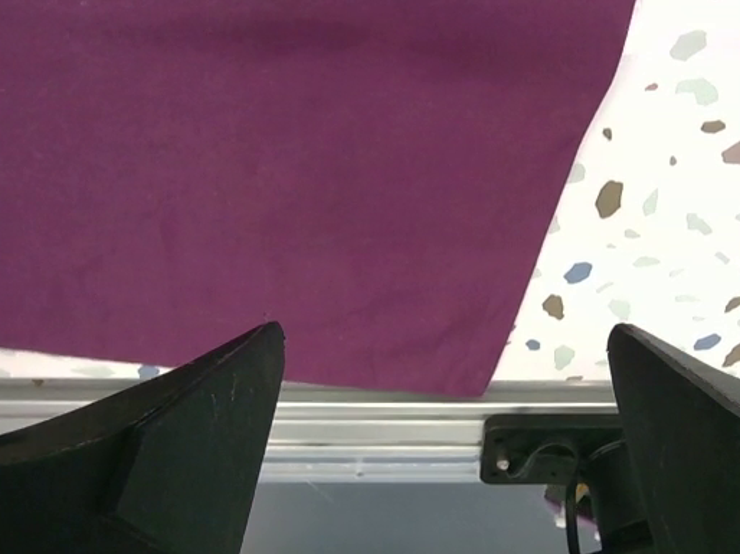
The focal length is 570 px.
Q1. sideways offset the cloth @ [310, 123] vs gripper
Use cm. Reply in plain English.
A1. It's 5.7 cm to the left.

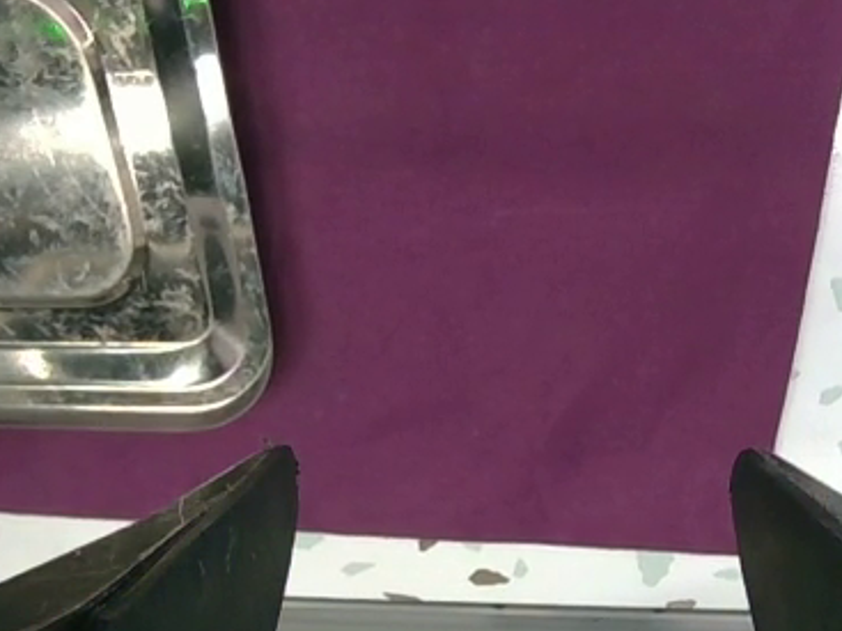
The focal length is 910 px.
Q2. sideways offset the maroon cloth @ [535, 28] vs gripper
Use cm. Reply in plain English.
A2. It's 0.5 cm to the right.

